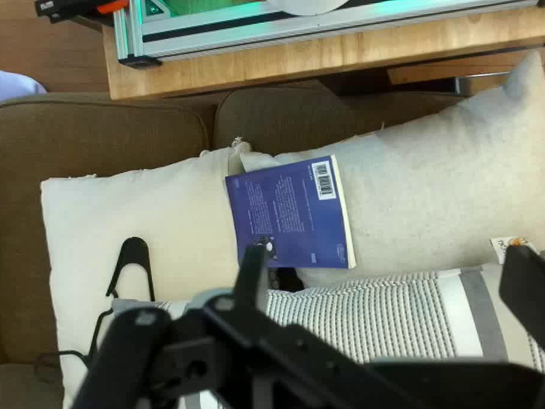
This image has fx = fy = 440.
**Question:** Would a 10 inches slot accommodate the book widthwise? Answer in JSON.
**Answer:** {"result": true}

